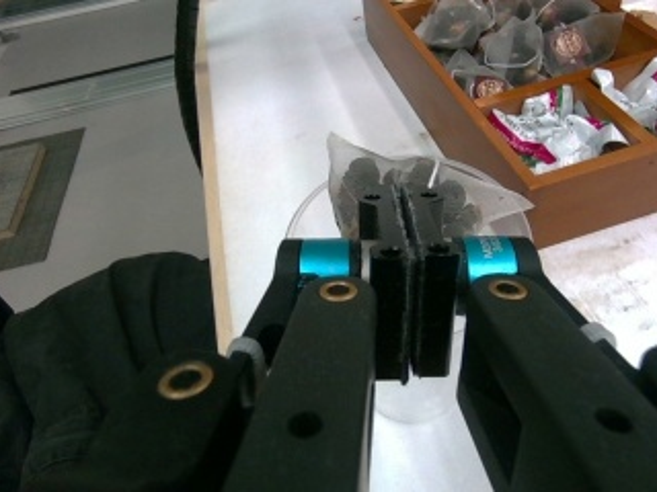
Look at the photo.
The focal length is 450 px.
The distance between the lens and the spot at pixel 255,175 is 0.30m.
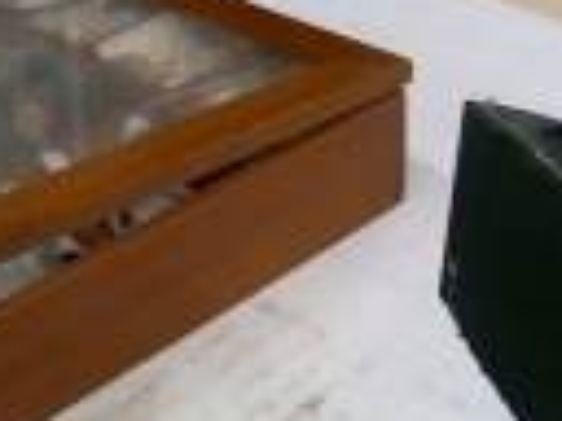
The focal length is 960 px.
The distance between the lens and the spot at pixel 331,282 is 0.36m.
